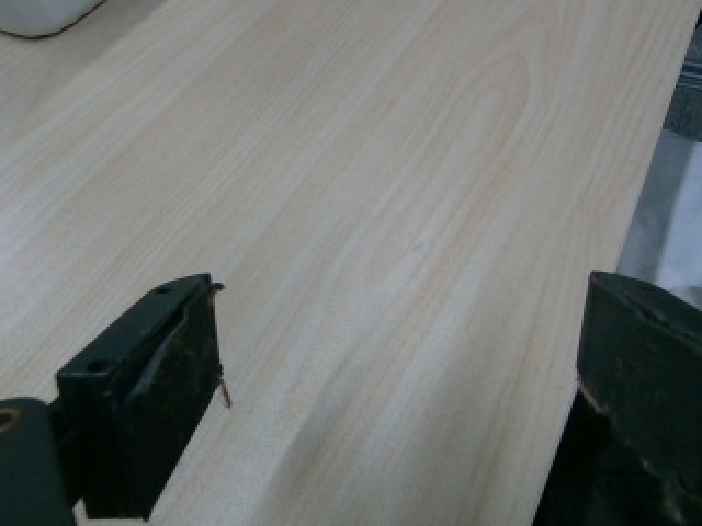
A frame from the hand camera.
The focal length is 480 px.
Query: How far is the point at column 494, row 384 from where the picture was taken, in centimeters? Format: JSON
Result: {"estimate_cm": 12.8}
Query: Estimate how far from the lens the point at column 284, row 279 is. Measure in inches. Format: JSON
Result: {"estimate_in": 6.0}
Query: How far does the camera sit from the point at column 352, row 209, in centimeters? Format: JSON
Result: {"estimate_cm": 16.6}
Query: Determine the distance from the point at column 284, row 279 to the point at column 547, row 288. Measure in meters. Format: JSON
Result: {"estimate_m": 0.081}
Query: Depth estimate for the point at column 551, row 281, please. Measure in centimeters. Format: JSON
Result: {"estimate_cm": 14.2}
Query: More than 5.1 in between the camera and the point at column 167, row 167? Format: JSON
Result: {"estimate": true}
